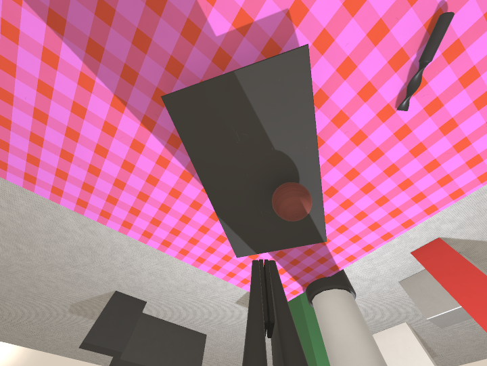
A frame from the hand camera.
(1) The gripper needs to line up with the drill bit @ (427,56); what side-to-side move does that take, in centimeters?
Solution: Right by 15.4 cm
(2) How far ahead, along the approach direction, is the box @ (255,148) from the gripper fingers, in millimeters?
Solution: 118 mm
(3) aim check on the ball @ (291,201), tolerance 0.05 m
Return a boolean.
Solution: True
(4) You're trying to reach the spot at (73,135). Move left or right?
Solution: Left
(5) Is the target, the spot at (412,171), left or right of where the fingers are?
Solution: Right
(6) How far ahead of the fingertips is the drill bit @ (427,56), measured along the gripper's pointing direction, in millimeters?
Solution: 137 mm
